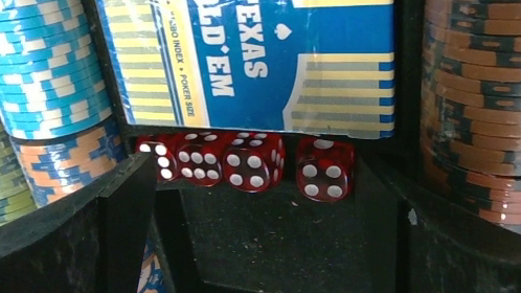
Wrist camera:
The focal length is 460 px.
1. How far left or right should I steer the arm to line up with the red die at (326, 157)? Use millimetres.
Approximately 22 mm right.
